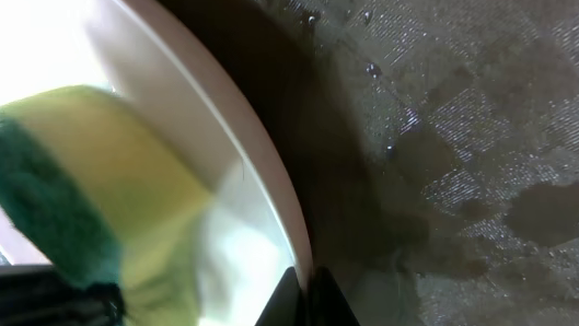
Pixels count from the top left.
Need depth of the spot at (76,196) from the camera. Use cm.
9.9 cm
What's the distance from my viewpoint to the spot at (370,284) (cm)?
9.9 cm
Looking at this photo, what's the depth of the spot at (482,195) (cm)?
7.2 cm
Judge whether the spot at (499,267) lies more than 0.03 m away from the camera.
Yes
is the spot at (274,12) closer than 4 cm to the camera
No
